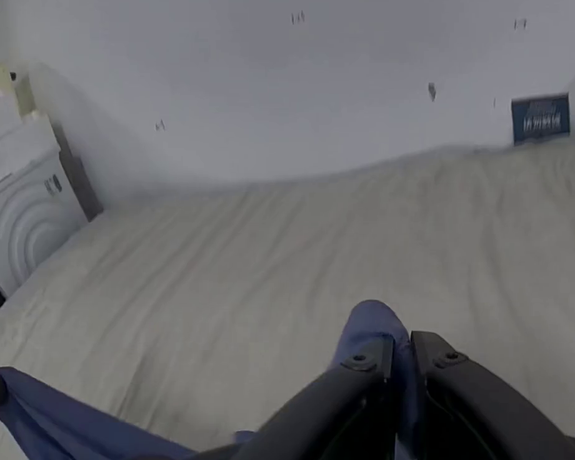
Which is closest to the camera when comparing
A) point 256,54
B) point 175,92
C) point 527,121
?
point 527,121

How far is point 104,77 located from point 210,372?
1262 mm

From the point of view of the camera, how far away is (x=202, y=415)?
1.556 feet

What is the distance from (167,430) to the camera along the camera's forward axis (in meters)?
0.469

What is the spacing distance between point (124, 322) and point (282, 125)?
0.726m

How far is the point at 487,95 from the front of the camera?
812mm

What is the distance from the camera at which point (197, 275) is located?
2.613 ft

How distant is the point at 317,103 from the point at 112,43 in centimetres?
87.6

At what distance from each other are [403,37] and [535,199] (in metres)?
0.563

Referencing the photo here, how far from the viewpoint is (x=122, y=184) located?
155.2cm

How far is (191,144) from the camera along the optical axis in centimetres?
127.9

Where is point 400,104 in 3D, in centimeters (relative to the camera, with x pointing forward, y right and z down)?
(92.4, 31.0, -35.8)

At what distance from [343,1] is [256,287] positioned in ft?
2.487

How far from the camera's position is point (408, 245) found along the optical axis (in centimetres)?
61.5

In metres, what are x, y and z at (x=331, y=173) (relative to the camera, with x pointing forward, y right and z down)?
(1.100, 0.135, -0.176)

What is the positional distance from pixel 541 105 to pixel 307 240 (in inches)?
29.24

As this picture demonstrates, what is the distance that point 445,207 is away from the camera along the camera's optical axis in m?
0.672

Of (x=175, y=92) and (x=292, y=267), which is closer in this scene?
(x=292, y=267)

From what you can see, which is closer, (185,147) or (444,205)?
(444,205)

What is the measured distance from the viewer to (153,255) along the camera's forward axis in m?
0.964

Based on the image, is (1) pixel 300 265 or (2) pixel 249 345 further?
(1) pixel 300 265

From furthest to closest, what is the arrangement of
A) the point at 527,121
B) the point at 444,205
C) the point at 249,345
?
the point at 527,121, the point at 444,205, the point at 249,345

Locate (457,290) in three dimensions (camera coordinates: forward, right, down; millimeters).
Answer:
(479, 244, 96)
